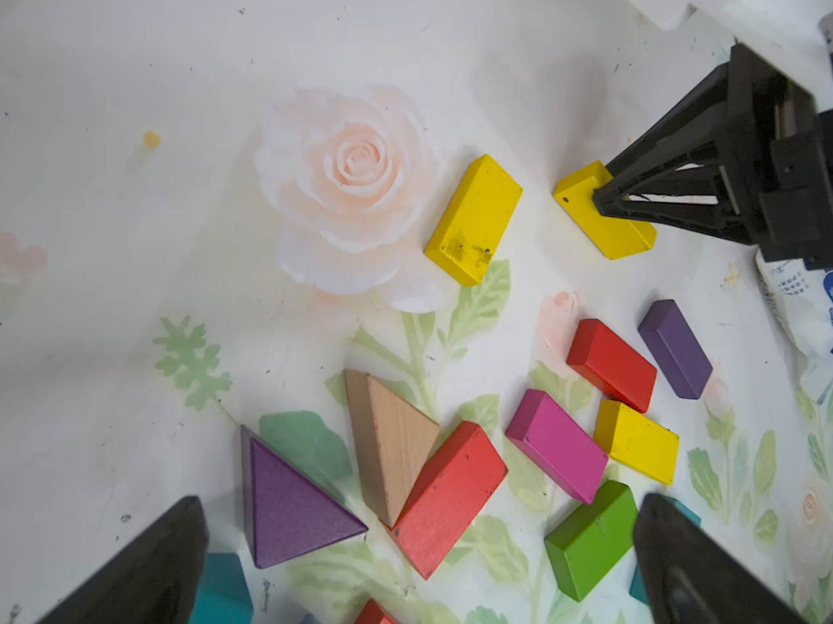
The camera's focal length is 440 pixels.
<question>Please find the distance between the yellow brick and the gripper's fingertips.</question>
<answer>approximately 22.8cm</answer>
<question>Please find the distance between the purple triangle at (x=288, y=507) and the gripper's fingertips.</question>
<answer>approximately 8.1cm</answer>
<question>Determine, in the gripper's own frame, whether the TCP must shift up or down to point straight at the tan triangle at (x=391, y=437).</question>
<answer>down</answer>
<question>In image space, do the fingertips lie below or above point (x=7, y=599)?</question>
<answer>above</answer>
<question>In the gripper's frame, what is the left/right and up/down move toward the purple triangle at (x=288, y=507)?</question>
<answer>4.9cm to the left, 5.0cm down</answer>
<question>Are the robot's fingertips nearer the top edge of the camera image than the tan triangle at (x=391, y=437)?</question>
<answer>no</answer>
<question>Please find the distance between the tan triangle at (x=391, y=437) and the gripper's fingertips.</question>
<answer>approximately 8.3cm</answer>
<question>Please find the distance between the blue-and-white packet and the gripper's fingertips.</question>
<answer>approximately 41.7cm</answer>
